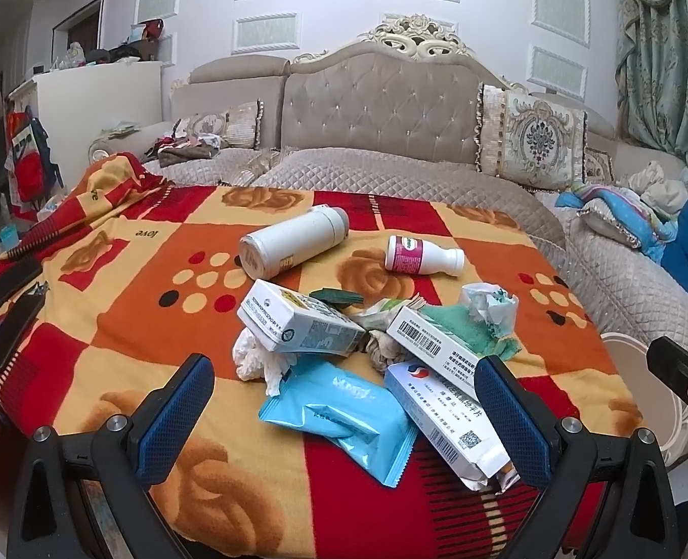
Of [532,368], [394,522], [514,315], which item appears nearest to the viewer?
[394,522]

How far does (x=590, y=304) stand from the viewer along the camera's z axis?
0.915 meters

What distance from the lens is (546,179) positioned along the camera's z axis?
53.79 inches

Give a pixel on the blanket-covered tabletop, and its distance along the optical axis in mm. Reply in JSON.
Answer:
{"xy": [145, 308], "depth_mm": 340}

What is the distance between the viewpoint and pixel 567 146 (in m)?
1.276

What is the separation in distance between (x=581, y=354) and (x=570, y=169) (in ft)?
5.125

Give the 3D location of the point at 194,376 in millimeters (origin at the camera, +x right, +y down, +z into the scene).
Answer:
(-51, 33, 94)

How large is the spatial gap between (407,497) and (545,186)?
1.745 meters

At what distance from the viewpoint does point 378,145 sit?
158.7cm

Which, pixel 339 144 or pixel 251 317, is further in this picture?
pixel 339 144

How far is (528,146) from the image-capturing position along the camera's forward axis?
132.2 cm

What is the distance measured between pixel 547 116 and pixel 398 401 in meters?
1.735

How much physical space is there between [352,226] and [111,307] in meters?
0.421

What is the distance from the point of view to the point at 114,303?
0.340 meters

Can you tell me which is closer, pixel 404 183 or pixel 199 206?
pixel 199 206

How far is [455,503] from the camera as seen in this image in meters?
0.180

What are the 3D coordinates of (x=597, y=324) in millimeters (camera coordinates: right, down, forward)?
(920, 168, 848)

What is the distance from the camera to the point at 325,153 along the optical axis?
1483mm
